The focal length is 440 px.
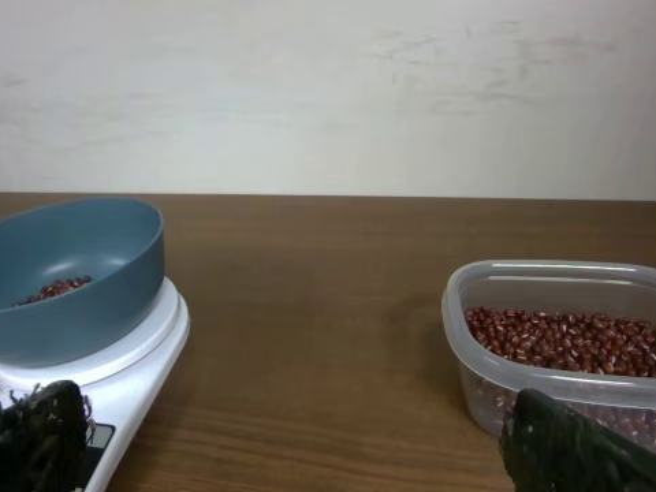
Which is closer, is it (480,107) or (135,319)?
(135,319)

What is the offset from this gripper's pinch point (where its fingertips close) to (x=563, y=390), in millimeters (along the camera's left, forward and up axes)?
(-125, 136, -38)

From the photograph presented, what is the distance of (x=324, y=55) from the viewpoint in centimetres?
54.6

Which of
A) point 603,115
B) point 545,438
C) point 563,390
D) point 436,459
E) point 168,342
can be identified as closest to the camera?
point 545,438

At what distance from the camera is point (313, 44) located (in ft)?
1.776

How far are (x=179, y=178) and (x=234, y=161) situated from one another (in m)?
0.093

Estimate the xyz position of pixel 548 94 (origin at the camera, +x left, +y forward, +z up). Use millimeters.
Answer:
(-261, 540, 179)

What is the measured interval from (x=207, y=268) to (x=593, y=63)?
0.492m

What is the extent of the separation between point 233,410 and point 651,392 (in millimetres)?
243

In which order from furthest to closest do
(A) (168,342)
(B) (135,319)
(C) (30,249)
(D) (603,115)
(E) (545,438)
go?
(D) (603,115) → (C) (30,249) → (A) (168,342) → (B) (135,319) → (E) (545,438)

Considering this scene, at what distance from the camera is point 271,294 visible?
42.9 cm

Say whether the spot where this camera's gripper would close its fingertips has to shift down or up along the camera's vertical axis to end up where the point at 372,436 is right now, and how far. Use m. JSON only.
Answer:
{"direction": "down", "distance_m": 0.088}

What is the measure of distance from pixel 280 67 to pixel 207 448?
0.453 meters

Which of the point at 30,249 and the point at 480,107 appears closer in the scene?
the point at 30,249

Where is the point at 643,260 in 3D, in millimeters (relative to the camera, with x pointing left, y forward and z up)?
(-318, 466, -15)

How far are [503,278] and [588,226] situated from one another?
276 mm

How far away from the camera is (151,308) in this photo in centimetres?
33.7

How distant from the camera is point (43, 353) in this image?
0.273 meters

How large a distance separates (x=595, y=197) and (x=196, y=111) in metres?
0.541

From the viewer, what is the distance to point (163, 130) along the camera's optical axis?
2.029 ft

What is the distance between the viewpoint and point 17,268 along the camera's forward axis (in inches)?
14.11

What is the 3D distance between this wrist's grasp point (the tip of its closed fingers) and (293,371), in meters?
0.252

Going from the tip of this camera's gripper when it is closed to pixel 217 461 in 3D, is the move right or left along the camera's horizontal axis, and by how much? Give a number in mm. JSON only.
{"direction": "left", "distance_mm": 63}

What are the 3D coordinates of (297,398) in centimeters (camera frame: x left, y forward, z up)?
(2.2, 31.6, -10.9)

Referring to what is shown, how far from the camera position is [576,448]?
0.248 feet

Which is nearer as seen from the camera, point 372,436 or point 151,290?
point 372,436

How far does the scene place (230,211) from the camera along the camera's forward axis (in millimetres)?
600
